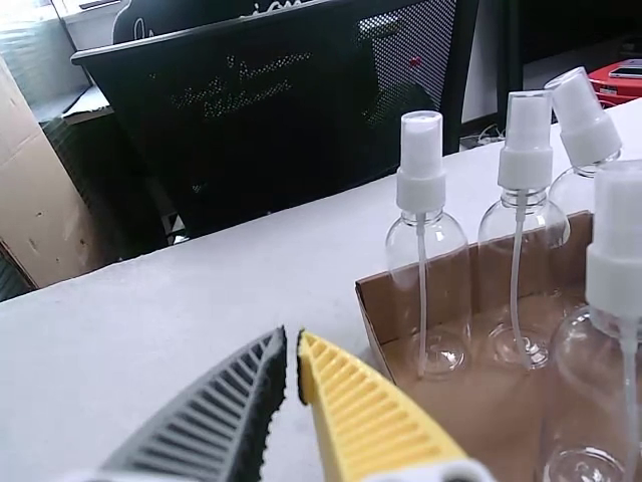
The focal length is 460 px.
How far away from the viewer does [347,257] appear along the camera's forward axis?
0.390 m

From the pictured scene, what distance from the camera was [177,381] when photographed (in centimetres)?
32.1

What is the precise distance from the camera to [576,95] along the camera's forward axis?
0.724ft

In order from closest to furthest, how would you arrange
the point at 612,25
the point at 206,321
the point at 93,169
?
the point at 206,321
the point at 93,169
the point at 612,25

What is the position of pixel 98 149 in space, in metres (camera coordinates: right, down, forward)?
(-0.426, -0.175, 0.923)

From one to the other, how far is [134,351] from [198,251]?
0.382ft

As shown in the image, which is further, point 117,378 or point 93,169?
point 93,169

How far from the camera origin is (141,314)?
0.377 metres

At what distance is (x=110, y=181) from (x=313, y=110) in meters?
0.536

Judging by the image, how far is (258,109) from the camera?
1.867ft

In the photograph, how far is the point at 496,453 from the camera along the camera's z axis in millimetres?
236

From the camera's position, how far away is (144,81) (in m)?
0.509

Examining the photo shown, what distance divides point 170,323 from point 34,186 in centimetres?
44.2

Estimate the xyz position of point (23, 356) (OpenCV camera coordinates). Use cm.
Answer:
(-22.8, 9.6, 36.4)

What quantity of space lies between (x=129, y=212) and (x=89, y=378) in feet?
2.273

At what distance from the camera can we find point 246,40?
522mm

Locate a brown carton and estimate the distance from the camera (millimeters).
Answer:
(35, 201), 655 millimeters

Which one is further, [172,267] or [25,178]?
[25,178]
